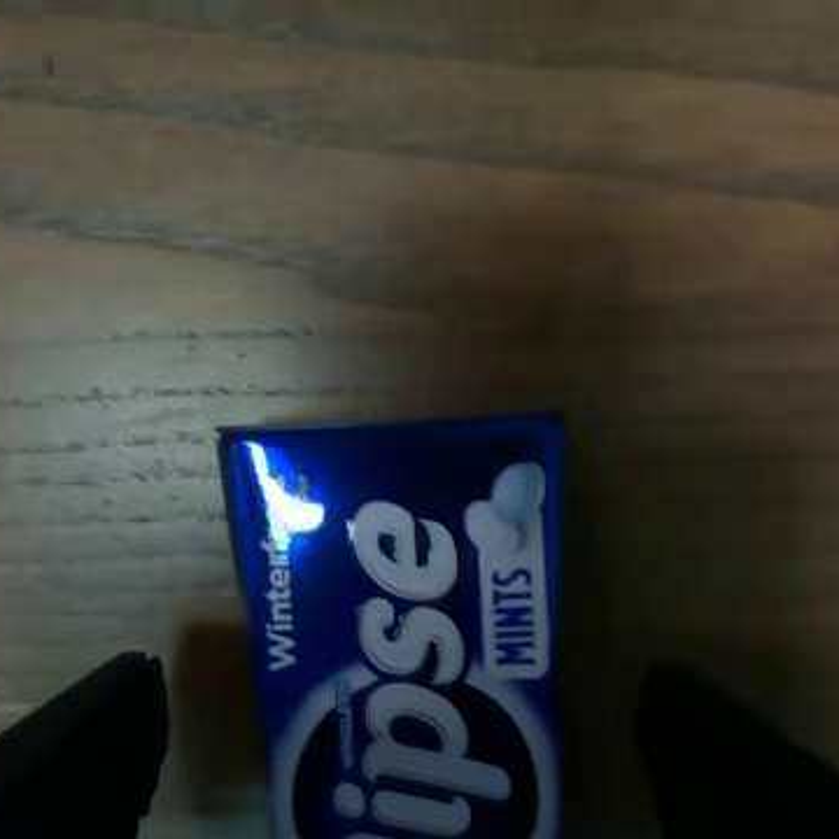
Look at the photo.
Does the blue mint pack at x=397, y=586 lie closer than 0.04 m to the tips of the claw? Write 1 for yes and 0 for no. 1
